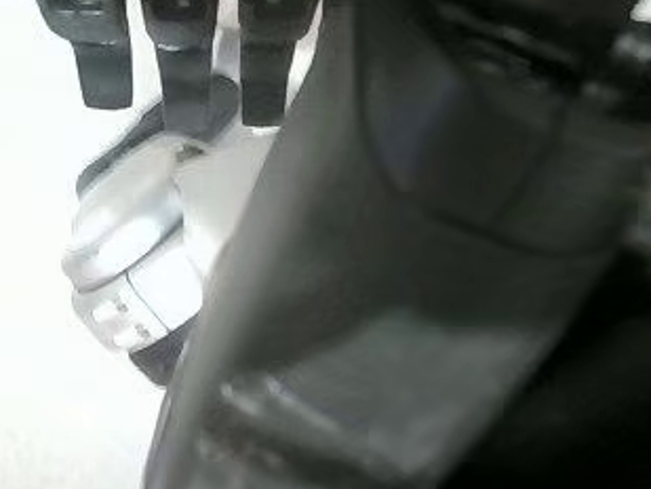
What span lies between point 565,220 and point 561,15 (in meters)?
0.017

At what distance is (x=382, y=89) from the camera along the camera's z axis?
62 millimetres

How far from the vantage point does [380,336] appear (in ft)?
0.268

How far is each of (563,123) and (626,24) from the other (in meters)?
0.012

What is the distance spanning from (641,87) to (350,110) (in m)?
0.026

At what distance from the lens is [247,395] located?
10.3cm

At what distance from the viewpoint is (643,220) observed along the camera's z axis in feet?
0.509

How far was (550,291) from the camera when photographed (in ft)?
0.205

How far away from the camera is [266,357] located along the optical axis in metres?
0.097

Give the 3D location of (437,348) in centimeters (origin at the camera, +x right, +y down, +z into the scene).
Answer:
(1.3, 1.2, 7.8)

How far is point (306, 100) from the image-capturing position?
8.1 centimetres

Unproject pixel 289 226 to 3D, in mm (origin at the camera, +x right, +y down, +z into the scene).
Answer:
(-5, -3, 83)

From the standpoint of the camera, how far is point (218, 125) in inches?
8.65

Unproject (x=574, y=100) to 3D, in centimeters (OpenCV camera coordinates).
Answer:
(2.0, -1.2, 5.3)

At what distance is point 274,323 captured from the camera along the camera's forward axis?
0.093 metres
